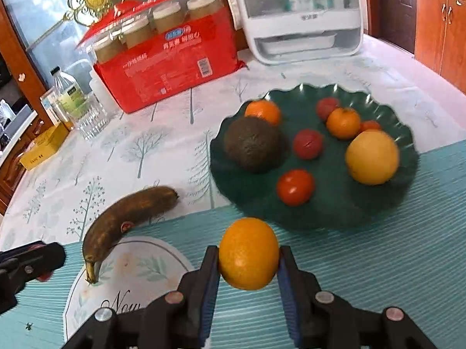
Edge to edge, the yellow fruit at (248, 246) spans 2.8 centimeters.
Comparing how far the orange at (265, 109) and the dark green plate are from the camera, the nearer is the dark green plate.
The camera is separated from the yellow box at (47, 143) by 46.7 centimeters.
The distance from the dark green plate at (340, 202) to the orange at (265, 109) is 14.1 centimeters.
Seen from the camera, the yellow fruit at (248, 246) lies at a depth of 10.5 centimeters.
